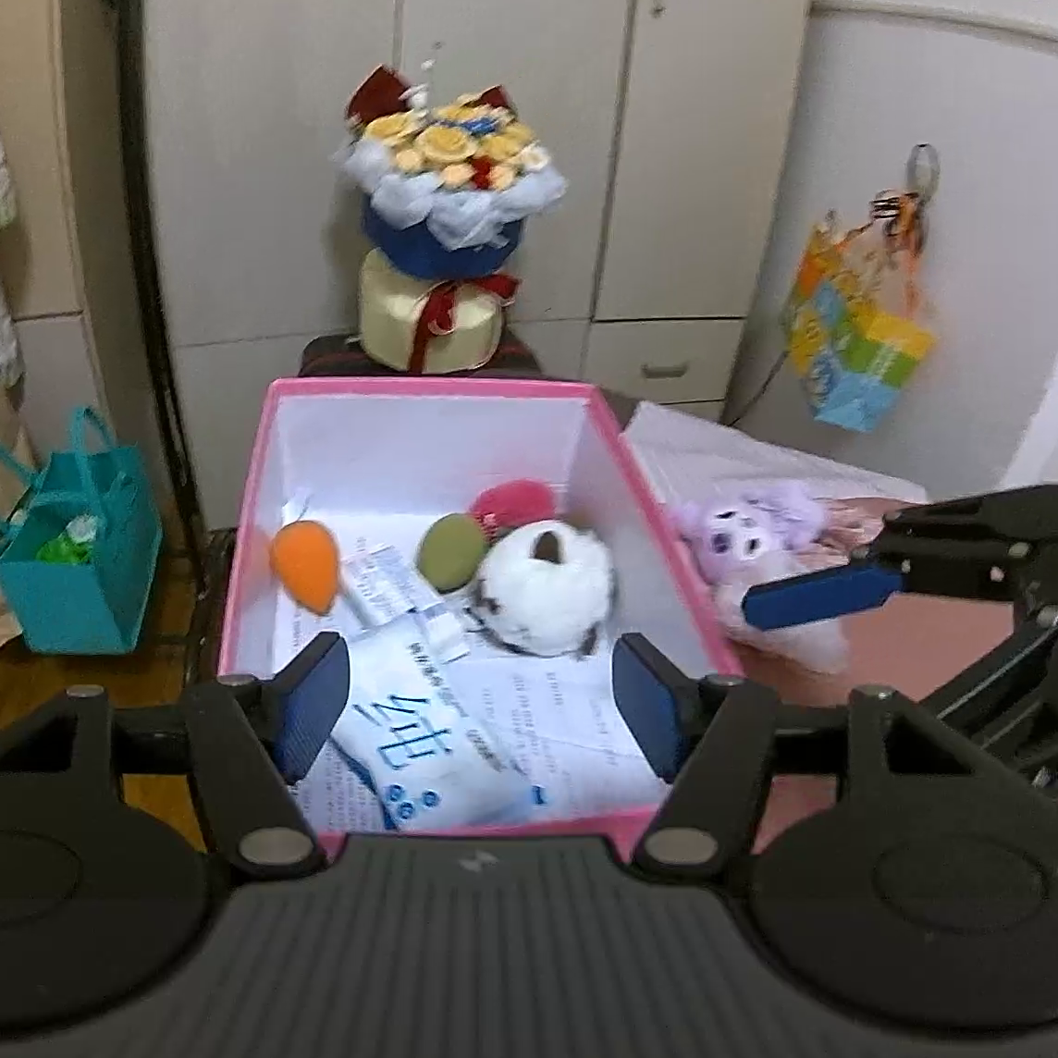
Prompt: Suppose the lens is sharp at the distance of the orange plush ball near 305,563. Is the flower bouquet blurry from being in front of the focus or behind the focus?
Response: behind the focus

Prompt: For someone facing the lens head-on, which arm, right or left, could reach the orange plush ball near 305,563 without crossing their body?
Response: right

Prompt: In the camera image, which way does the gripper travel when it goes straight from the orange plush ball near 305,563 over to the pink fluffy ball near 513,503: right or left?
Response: right

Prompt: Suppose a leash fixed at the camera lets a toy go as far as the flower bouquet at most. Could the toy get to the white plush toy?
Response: yes

